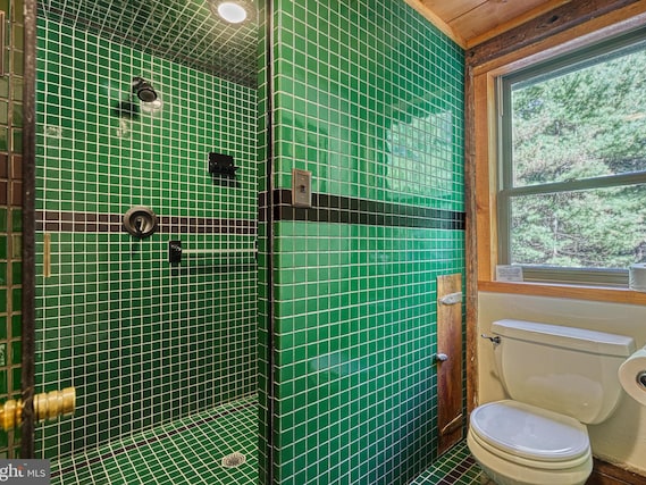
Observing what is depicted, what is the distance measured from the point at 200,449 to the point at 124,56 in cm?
234

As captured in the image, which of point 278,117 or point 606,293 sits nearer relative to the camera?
point 278,117

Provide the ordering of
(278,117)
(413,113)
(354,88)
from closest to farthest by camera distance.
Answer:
(278,117) → (354,88) → (413,113)

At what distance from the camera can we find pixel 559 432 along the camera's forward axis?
1249mm

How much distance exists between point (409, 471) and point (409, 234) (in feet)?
3.83

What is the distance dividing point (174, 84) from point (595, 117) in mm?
2474

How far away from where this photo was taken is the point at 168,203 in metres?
2.10

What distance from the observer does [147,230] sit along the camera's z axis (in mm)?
1970

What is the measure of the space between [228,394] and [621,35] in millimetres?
3166

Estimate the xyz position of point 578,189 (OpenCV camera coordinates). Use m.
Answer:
(1.34, -0.28, 1.60)

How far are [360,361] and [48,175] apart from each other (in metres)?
1.84

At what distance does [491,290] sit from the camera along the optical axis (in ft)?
6.06

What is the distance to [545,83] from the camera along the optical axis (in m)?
1.76

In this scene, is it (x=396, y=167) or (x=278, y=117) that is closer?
(x=278, y=117)

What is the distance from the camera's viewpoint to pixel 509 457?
1.14 m

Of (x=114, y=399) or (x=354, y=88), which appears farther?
(x=114, y=399)

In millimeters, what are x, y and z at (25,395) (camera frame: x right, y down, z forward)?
(-477, 247, 529)

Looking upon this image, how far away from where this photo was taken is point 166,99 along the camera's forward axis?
6.85ft

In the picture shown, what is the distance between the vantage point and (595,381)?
1318mm

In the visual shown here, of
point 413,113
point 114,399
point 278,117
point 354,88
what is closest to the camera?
point 278,117

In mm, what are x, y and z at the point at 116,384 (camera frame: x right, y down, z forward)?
(-1207, 833, 1909)

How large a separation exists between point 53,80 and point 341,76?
5.18ft

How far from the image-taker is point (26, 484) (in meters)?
0.60
